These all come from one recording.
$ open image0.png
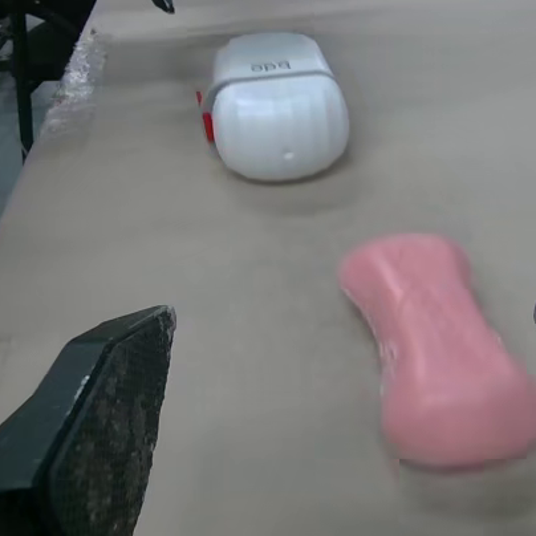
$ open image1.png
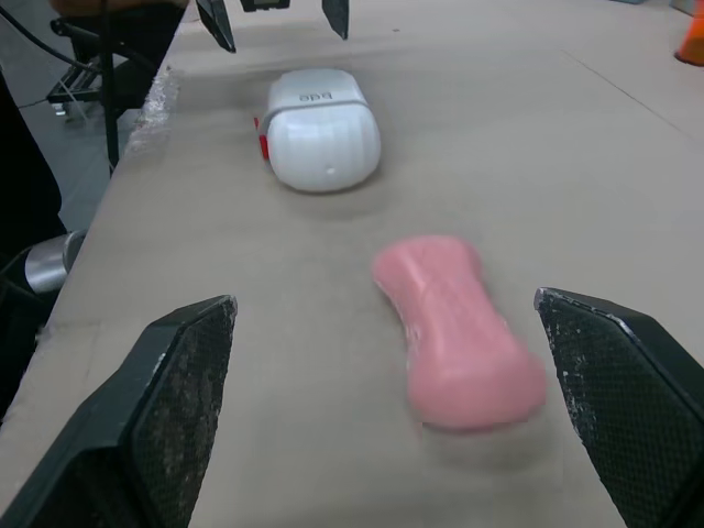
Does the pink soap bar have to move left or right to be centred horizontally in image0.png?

left

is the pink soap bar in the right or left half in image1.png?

right

